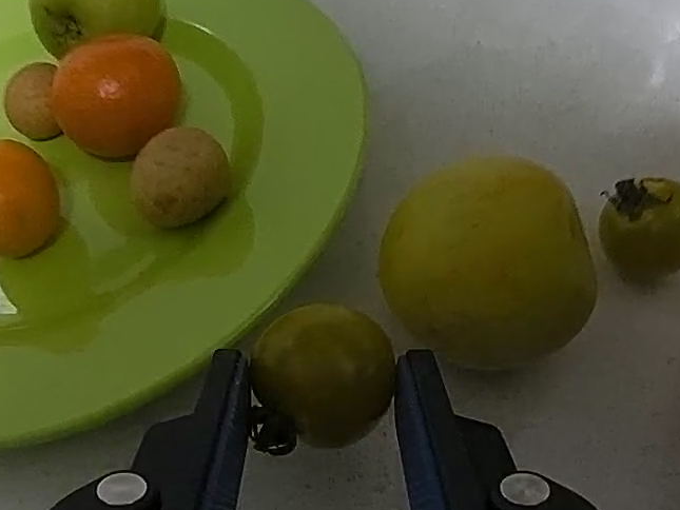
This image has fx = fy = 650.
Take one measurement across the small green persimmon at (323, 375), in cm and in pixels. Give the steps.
True size ~ 2.8 cm
Edge pixels: (317, 303), (329, 447)
Size in pixels = sqrt((329 - 317)**2 + (447 - 303)**2) = 144 px
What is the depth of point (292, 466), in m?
0.141
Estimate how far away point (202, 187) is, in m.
0.172
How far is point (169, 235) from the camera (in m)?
0.182
